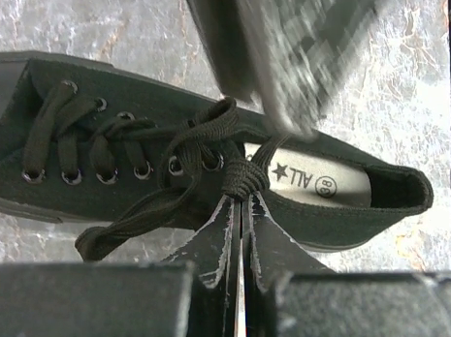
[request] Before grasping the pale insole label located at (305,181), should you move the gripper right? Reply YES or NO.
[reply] YES
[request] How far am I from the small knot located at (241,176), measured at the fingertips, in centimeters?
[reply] The small knot located at (241,176) is 0.8 cm away.
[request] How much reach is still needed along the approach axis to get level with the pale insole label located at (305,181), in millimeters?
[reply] About 46 mm along the axis.
